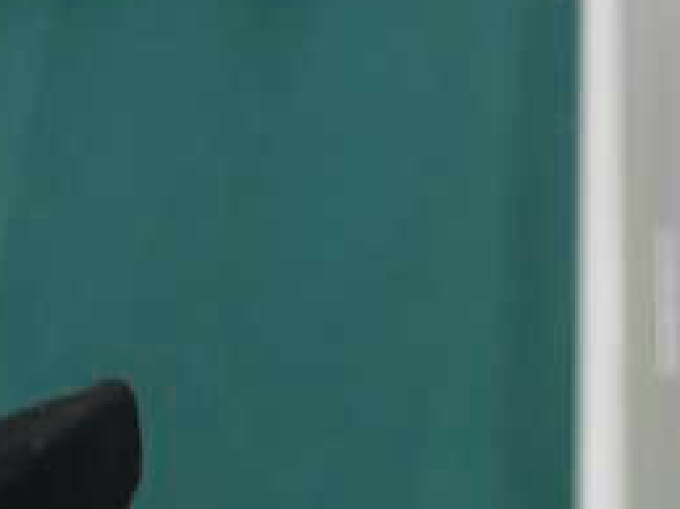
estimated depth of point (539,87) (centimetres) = 47.9
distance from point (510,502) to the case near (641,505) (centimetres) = 3.6
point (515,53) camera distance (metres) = 0.486
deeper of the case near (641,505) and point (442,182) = point (442,182)
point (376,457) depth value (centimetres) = 40.5
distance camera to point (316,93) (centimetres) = 47.1
